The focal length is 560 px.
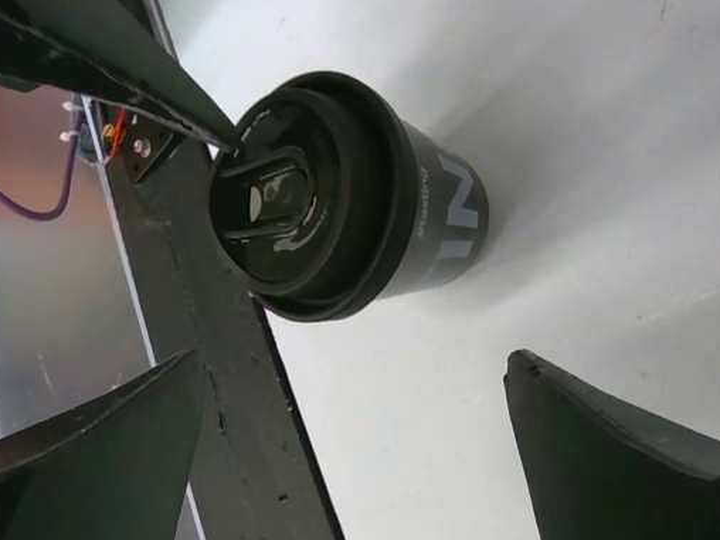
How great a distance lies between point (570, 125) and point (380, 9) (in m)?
0.13

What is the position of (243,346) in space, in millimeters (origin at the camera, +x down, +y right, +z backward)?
(50, -76, -357)

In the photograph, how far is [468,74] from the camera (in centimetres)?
26.5

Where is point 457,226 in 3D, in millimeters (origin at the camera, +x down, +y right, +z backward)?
(-17, 37, -216)

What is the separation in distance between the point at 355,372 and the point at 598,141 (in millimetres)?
165

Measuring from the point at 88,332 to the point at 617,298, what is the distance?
43.6 cm

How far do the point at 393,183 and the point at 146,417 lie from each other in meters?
0.10

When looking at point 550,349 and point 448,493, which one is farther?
point 448,493

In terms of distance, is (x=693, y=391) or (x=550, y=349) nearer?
(x=693, y=391)

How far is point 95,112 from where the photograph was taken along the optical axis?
49.7 centimetres

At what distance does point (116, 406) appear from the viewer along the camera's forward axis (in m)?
0.10

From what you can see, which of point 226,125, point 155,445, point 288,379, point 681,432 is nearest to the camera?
point 681,432

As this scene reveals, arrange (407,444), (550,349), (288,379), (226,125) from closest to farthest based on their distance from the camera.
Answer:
(226,125) < (550,349) < (407,444) < (288,379)

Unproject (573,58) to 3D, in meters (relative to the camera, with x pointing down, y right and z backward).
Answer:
(-0.088, 0.089, -0.234)

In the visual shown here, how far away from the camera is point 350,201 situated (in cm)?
17.0

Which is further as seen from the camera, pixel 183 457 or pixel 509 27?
pixel 509 27

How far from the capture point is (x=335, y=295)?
187 millimetres

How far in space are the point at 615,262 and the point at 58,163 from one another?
51.2 cm

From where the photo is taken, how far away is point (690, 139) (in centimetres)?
20.6

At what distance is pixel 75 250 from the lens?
1.660 feet

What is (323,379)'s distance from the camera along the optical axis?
1.038 feet

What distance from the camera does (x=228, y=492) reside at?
35.9cm

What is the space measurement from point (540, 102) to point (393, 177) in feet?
0.34
